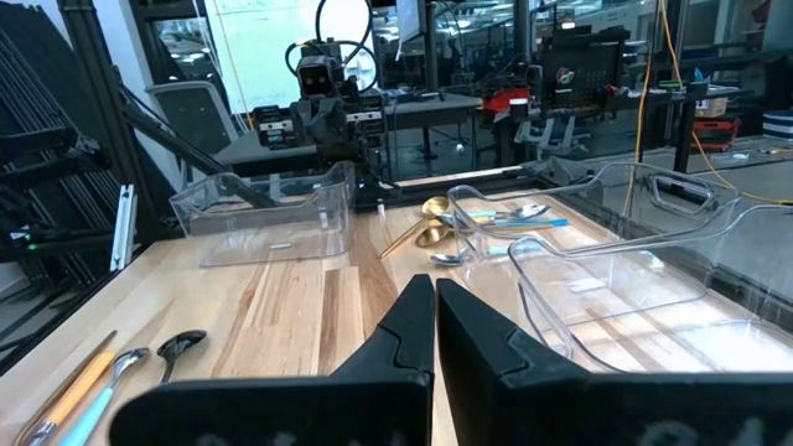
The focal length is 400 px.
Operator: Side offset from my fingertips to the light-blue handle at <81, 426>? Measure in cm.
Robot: 27 cm left
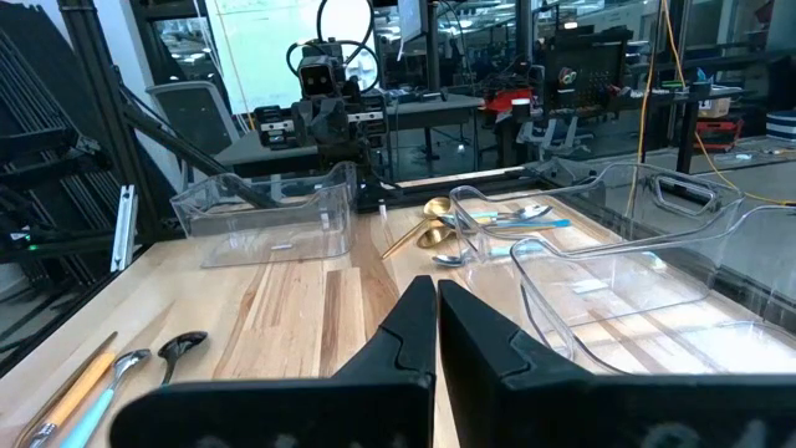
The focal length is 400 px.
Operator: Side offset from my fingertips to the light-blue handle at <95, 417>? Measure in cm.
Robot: 27 cm left
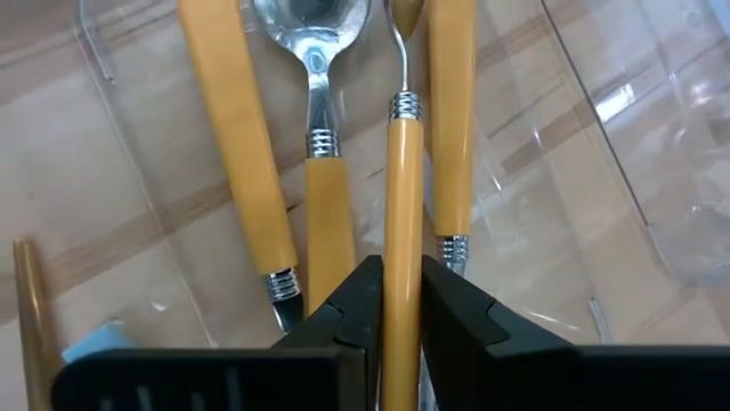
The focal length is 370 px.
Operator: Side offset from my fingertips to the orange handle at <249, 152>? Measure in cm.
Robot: 5 cm left
